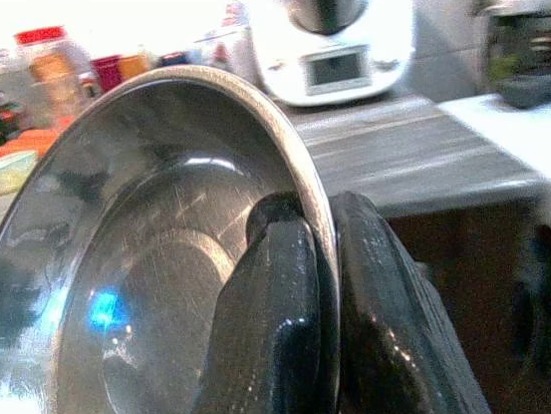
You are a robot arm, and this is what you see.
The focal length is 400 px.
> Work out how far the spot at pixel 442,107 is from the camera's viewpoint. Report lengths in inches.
Estimated at 24.8 inches.
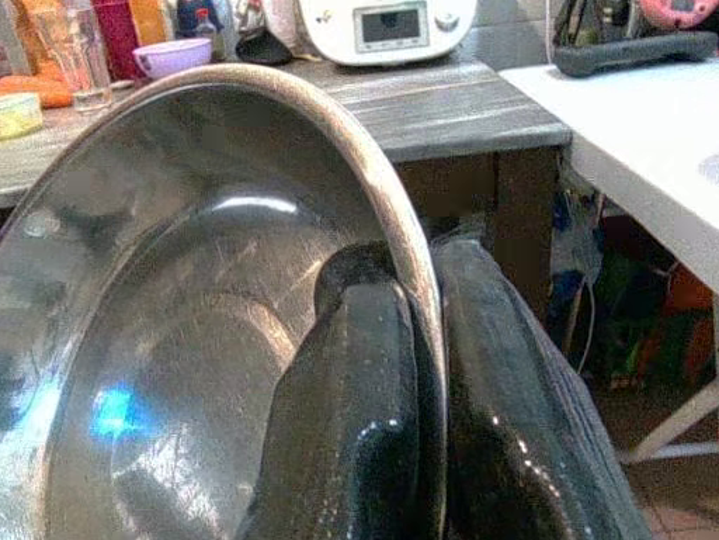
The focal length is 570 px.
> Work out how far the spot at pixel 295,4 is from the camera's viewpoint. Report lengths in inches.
Estimated at 42.0 inches.
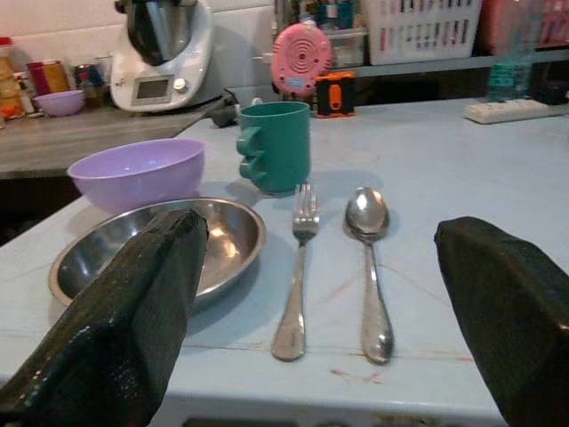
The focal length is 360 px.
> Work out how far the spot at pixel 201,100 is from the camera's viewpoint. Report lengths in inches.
Estimated at 38.9 inches.
